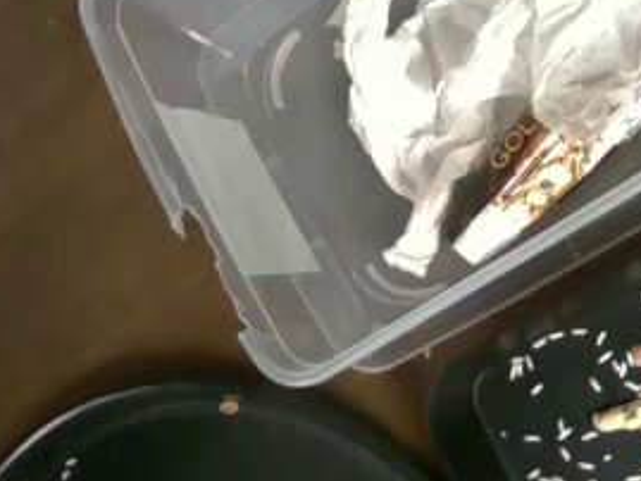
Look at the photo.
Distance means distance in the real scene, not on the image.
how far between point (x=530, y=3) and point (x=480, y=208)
Approximately 86 millimetres.
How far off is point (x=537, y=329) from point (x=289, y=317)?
Approximately 114 millimetres.
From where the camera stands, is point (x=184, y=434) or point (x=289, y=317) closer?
Point (x=289, y=317).
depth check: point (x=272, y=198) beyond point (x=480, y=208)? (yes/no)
Yes.
